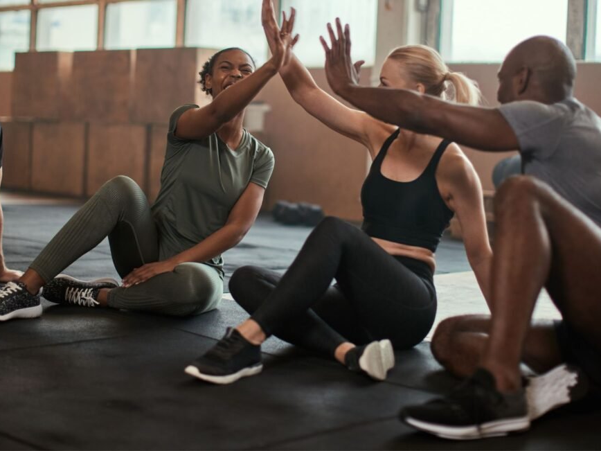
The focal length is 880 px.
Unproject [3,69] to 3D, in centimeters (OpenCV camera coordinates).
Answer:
(-398, -208, 1176)

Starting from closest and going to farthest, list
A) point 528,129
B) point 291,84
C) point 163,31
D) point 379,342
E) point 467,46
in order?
point 528,129, point 379,342, point 291,84, point 467,46, point 163,31

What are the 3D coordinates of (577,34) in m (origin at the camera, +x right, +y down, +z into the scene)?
(2.18, -1.50, 6.99)

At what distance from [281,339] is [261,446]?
88 centimetres

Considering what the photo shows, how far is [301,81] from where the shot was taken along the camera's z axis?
293cm

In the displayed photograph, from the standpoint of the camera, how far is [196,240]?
10.7 feet

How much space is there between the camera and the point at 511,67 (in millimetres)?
2156

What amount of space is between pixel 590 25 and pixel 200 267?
4.93m

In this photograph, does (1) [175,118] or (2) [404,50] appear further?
(1) [175,118]

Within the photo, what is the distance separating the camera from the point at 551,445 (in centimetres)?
192

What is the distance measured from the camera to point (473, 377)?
1.90 m

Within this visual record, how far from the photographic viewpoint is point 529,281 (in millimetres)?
1871

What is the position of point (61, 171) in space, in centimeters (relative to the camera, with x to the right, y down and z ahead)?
(-277, -63, 1021)

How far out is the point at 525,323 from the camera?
1879 millimetres

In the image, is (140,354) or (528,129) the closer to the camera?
(528,129)

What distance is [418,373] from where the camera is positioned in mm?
2520

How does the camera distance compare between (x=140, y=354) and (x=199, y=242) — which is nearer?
(x=140, y=354)

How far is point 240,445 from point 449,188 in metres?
1.07

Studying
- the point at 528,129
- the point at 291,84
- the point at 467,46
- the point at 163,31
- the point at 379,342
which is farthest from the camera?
the point at 163,31

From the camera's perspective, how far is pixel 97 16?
1046cm

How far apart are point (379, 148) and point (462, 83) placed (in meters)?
0.35

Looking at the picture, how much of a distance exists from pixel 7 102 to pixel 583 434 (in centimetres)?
1063

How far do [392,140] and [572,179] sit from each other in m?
0.73
